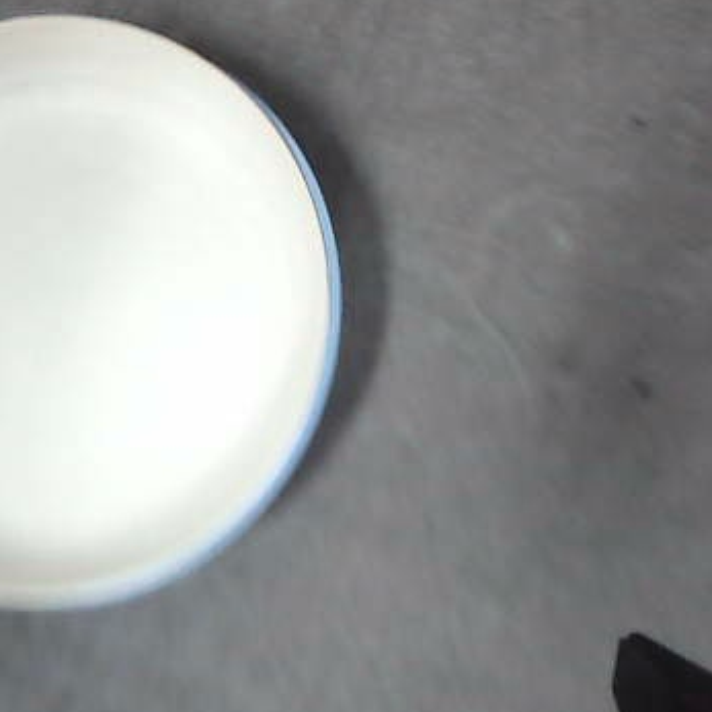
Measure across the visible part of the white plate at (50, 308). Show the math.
True size ≈ 20.2 cm
Edges: (49, 17), (49, 606)
Size in pixels = 606 - 17 = 589 px
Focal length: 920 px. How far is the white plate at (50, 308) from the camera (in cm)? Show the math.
Distance = focal length × true size / size in pixels = 920 × 20.2 / 589 = 31.6 cm
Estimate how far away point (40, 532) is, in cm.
32.6
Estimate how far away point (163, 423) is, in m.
0.32
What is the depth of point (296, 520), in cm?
31.6
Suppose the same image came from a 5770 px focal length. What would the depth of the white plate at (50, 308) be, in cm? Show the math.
Distance = focal length × true size / size in pixels = 5770 × 20.2 / 589 = 197.9 cm
